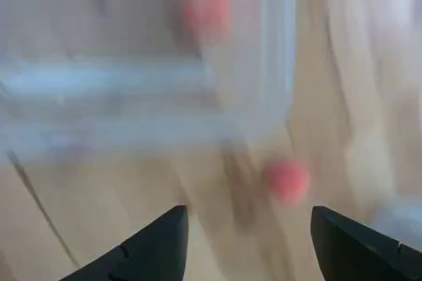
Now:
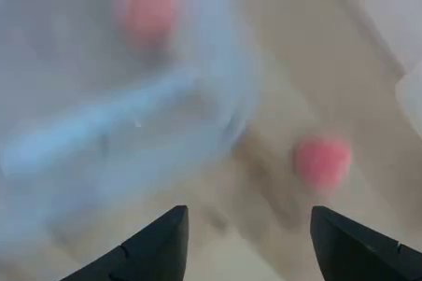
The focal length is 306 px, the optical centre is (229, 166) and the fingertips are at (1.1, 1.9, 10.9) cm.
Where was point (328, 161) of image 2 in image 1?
[292, 182]
